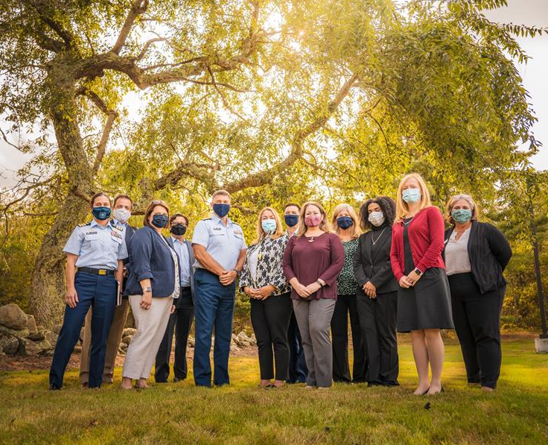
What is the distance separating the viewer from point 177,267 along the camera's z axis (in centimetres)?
636

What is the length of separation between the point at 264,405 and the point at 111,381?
3379 mm

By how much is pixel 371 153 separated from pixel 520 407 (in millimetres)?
8728

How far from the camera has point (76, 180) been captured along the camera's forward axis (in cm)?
1238

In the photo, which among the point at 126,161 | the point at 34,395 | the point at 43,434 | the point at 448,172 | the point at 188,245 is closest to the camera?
the point at 43,434

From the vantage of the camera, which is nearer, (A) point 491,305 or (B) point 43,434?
(B) point 43,434

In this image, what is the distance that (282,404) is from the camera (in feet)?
13.8

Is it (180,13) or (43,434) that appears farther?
(180,13)

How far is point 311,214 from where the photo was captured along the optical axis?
5837mm

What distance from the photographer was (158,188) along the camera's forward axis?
13.4 meters

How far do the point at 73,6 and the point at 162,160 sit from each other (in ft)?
12.6

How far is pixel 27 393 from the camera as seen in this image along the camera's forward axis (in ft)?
17.4

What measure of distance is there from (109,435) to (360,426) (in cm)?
169

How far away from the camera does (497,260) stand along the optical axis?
5.63 metres

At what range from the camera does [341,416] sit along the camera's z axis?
147 inches

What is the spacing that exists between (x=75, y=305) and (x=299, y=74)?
8034 millimetres

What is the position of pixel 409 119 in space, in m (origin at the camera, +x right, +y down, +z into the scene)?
(2.63, -1.99, 9.65)

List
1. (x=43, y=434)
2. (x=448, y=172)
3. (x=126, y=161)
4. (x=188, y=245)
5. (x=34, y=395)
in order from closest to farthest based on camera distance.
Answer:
1. (x=43, y=434)
2. (x=34, y=395)
3. (x=188, y=245)
4. (x=448, y=172)
5. (x=126, y=161)

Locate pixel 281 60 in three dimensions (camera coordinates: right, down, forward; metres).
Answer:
(0.19, -3.93, 12.00)

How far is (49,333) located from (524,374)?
11566 millimetres

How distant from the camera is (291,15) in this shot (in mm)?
10794

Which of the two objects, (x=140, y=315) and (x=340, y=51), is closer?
(x=140, y=315)

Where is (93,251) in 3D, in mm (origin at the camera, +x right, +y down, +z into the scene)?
(-2201, 354, 5994)
